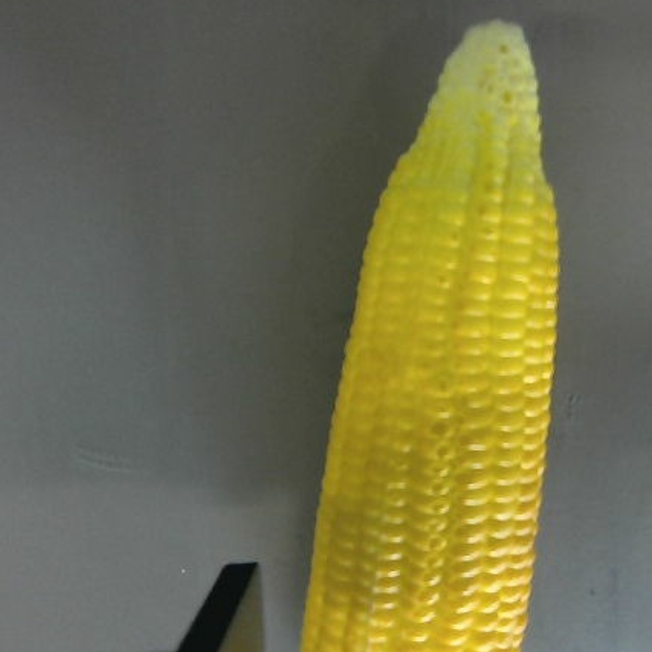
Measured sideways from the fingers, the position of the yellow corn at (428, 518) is 0.010 meters left.
